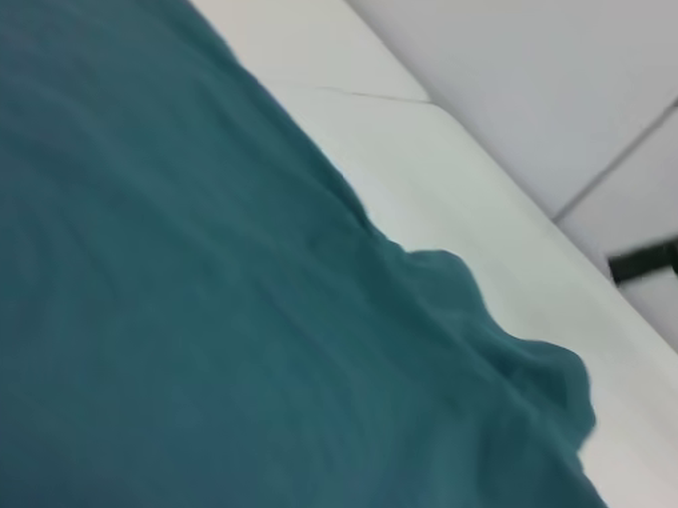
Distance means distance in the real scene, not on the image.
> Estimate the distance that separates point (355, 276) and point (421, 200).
18.4 centimeters
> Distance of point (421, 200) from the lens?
64.8 centimeters
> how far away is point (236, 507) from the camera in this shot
30.6 centimeters
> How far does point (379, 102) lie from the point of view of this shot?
75.6 centimeters
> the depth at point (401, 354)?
45.3 centimeters
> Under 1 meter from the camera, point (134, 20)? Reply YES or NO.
YES
